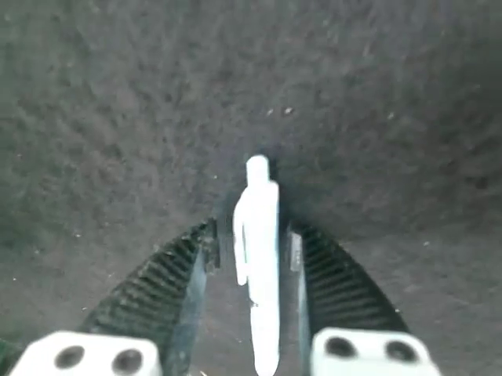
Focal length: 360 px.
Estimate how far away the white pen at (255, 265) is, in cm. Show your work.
True size: about 1.6 cm
Edges: (235, 265), (279, 265)
Apparent size = 279 - 235 = 44 px
Depth = focal length * true size / apparent size = 360 * 1.6 / 44 = 13.1 cm
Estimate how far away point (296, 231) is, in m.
0.115
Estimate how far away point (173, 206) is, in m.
0.125
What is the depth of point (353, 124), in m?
0.090
